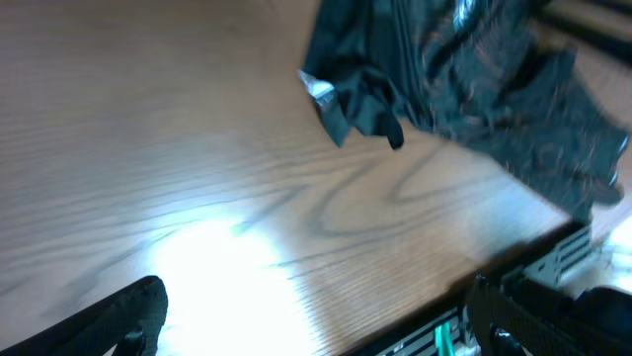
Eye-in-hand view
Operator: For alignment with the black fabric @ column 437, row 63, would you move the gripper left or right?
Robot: That's right.
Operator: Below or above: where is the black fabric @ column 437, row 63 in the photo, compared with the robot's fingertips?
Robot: In the photo, the black fabric @ column 437, row 63 is above the robot's fingertips.
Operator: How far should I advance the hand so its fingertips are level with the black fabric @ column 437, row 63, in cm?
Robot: 30.2 cm forward.
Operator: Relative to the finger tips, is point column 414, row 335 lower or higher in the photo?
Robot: Point column 414, row 335 is lower in the photo.
